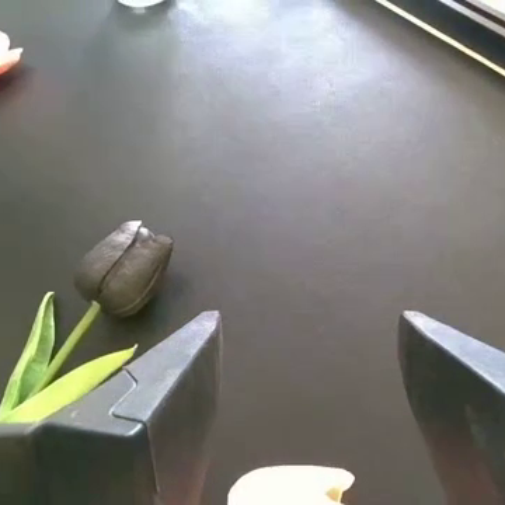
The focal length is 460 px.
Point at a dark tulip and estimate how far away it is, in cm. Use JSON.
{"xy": [122, 267], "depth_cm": 20.3}
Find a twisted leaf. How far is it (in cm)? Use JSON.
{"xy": [30, 372], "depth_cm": 20.1}
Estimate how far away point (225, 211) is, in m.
0.254
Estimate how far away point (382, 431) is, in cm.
18.5
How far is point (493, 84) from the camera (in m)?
0.294
